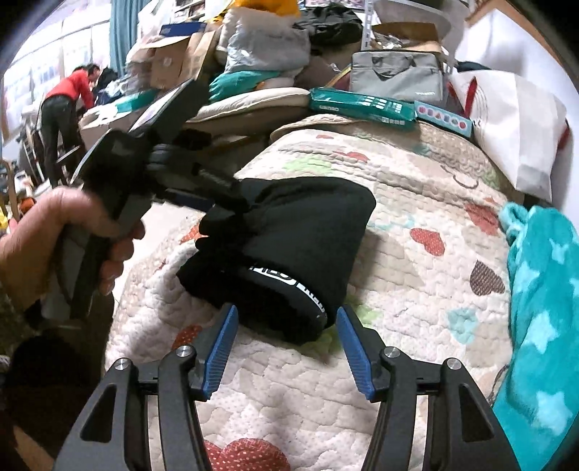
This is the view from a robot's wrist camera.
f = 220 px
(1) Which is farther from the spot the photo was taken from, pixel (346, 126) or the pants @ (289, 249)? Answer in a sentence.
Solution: Of the pair pixel (346, 126) and the pants @ (289, 249), the one farther out is pixel (346, 126).
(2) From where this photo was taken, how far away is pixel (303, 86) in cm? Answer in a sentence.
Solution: The depth of pixel (303, 86) is 74.2 centimeters.
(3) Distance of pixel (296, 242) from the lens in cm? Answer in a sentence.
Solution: Measured from the camera, pixel (296, 242) is 18.7 centimeters away.
